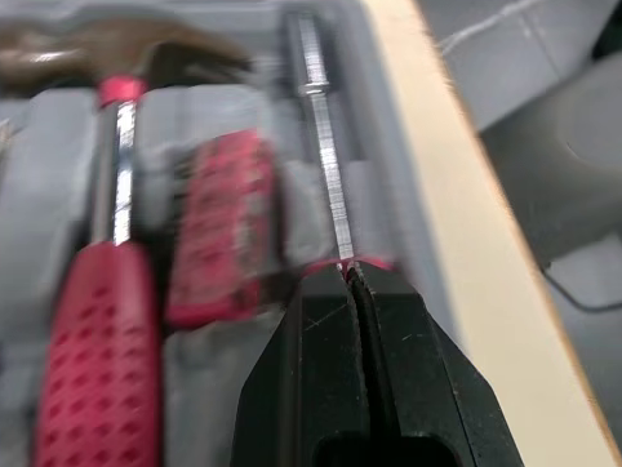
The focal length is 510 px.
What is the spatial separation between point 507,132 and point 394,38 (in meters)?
0.161

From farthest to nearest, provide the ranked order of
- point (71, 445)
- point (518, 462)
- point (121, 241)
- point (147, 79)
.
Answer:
point (147, 79), point (121, 241), point (71, 445), point (518, 462)

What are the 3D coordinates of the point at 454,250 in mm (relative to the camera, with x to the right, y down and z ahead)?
(36, 4, 128)

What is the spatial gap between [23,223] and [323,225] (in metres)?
0.067

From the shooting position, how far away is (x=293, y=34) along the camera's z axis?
0.152 meters

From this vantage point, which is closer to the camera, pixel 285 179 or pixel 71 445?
pixel 71 445

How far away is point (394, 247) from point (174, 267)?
0.049m

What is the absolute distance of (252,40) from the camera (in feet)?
0.492

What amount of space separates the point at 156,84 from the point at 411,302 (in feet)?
0.323

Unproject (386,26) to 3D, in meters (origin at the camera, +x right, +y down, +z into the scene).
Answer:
(0.025, -0.069, 0.170)

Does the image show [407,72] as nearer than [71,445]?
No

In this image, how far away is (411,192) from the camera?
0.397 feet

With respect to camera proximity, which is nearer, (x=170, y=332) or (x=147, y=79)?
(x=170, y=332)

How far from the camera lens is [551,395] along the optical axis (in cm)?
11.3

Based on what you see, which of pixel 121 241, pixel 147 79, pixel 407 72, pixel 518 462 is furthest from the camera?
pixel 407 72

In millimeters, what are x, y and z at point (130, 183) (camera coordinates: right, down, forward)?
(-42, -12, 120)

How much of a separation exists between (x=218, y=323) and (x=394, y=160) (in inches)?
2.33

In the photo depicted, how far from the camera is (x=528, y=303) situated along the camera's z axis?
4.86 inches

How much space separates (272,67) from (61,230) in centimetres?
7.2

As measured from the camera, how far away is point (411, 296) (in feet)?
0.257

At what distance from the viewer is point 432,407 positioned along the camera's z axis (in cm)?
6.0

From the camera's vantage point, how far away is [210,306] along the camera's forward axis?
0.333ft

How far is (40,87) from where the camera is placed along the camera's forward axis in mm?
138
